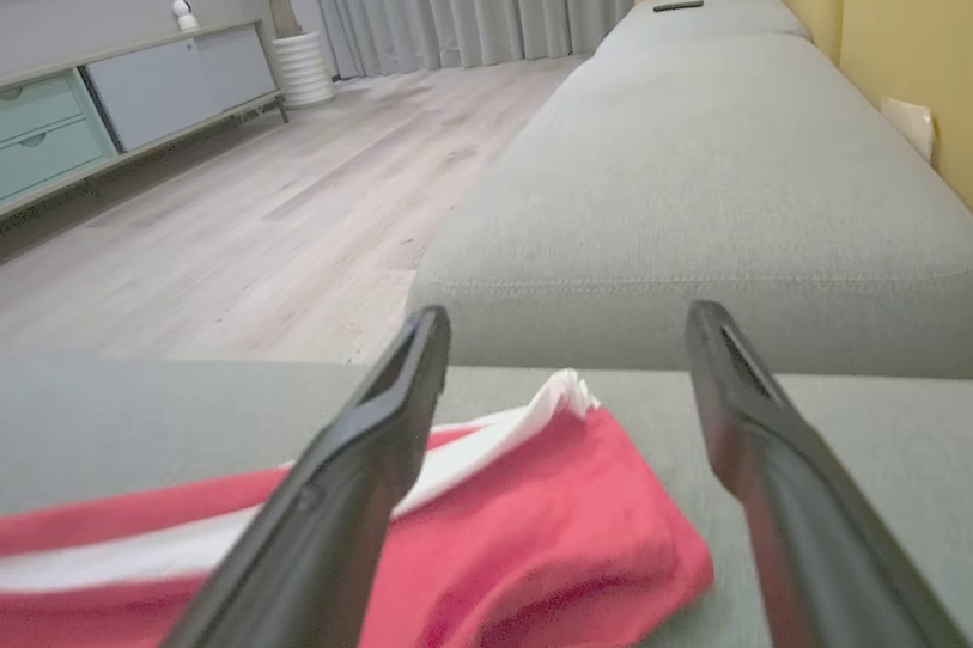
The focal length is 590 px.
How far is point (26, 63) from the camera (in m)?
2.069
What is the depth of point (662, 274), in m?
0.511
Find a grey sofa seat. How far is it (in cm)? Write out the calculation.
Location: (711, 178)
Edge pixels: (471, 195), (966, 208)
Span in pixels = sqrt((966 - 471)**2 + (208 - 195)**2) = 495 px
Real span ~ 50.1 cm
Distance = focal length * real span / span in pixels = 590 * 50.1 / 495 = 59.7 cm
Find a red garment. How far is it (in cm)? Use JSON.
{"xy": [546, 555], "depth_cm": 20.5}
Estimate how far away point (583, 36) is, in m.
3.483
